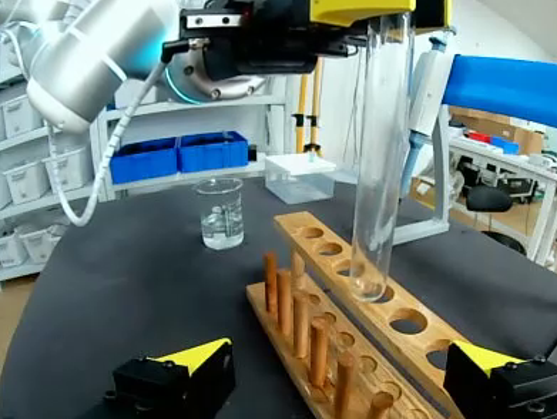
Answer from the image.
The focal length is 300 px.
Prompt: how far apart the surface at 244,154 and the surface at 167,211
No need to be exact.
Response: Approximately 4 ft

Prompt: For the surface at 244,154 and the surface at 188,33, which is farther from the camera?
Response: The surface at 244,154

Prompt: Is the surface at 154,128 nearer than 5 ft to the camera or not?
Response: No

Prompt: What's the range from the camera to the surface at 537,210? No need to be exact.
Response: Approximately 9 ft

